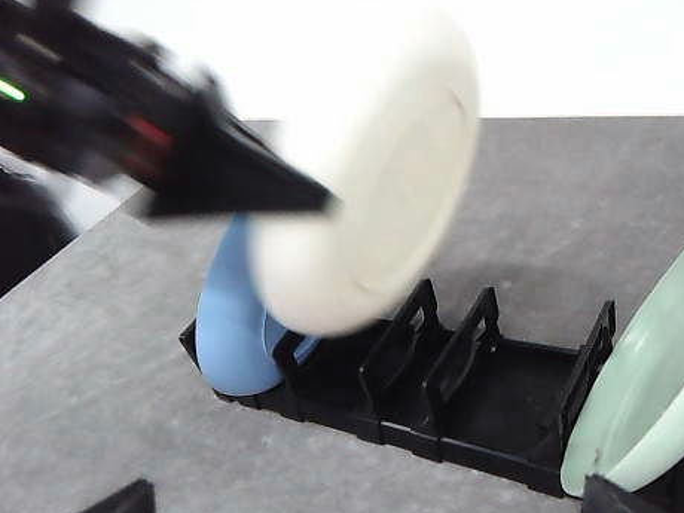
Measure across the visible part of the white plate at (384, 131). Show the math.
Actual span ≈ 17.4 cm
Edge pixels: (300, 332), (431, 11)
Apparent span = √((431 − 300)² + (332 − 11)²) = 347 px
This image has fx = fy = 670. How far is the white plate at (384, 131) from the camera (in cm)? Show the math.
Depth = focal length × actual span / apparent span = 670 × 17.4 / 347 = 33.6 cm
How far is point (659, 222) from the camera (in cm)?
59.7
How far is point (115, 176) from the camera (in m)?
0.258
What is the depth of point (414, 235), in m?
0.392
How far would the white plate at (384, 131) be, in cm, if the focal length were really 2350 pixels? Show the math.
Depth = focal length × actual span / apparent span = 2350 × 17.4 / 347 = 117.8 cm
